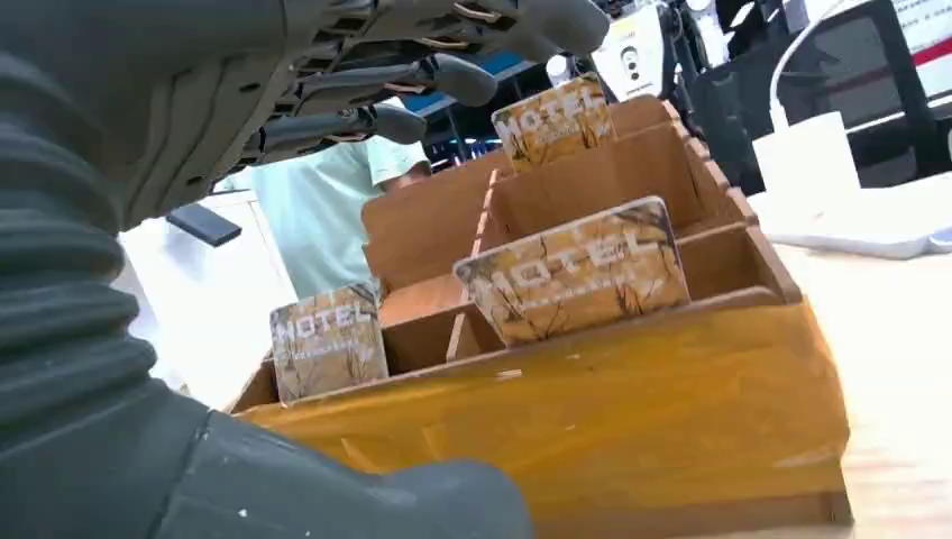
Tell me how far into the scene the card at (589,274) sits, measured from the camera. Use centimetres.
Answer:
Somewhere near 12.7 centimetres.
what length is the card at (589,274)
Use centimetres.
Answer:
Looks like 5.4 centimetres.
